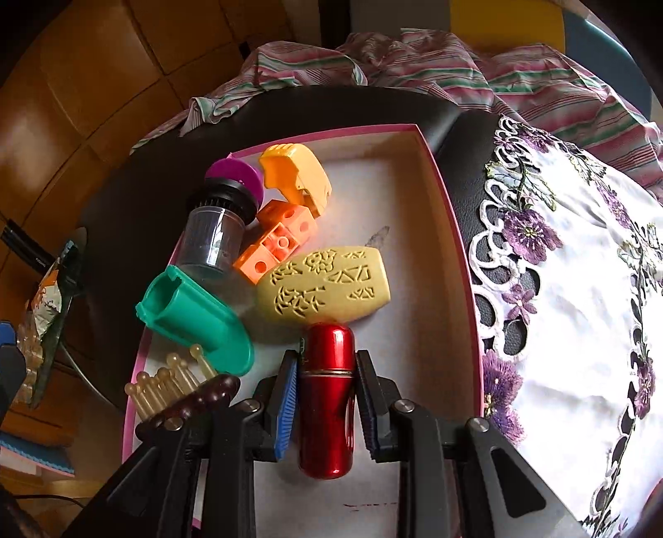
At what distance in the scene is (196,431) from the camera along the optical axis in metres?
0.065

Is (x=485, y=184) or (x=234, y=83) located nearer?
(x=485, y=184)

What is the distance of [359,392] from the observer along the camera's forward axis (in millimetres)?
99

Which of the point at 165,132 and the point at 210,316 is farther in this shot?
the point at 165,132

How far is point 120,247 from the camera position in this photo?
27.1cm

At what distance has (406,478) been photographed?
51mm

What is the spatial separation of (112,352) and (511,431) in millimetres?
329

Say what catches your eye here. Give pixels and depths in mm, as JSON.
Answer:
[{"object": "pink-rimmed cardboard box", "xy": [451, 231], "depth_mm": 127}, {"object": "glossy red metal capsule", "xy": [327, 397], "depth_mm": 101}]

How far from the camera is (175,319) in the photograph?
0.370 feet

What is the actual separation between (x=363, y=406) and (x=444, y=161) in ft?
0.733

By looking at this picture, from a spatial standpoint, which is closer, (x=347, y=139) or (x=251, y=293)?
(x=251, y=293)

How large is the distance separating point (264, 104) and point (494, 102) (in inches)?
18.06

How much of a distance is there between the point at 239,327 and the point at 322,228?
0.090 metres

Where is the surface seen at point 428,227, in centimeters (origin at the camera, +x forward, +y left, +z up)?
(16.0, -7.0, 4.2)

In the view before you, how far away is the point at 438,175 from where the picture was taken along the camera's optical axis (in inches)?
5.65

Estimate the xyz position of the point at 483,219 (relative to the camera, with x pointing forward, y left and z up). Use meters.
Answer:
(0.157, -0.117, 0.052)

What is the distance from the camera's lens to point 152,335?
0.144 m

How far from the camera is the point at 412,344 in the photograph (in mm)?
128
